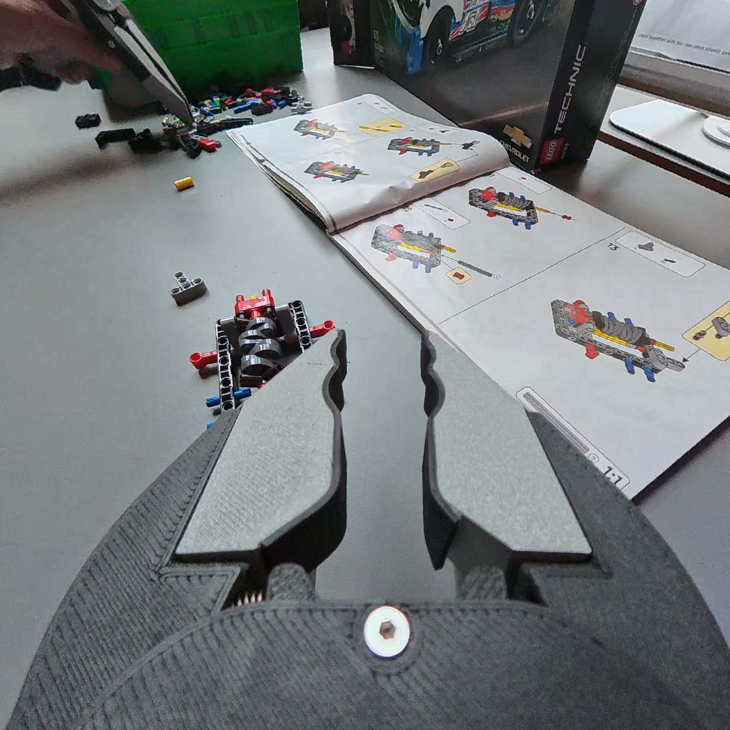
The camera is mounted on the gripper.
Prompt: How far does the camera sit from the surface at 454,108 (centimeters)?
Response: Approx. 42.3 centimetres.

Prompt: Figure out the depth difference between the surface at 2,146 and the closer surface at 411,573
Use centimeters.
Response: Approx. 32.8 centimetres.

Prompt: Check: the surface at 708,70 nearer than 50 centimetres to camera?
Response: Yep.

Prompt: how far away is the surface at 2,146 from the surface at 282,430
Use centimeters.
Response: Approx. 63.2 centimetres.

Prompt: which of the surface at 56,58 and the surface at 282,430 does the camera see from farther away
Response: The surface at 56,58.

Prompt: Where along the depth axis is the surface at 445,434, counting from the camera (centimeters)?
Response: Approx. 8.6 centimetres.

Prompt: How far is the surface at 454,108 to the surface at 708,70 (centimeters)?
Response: Approx. 22.8 centimetres.

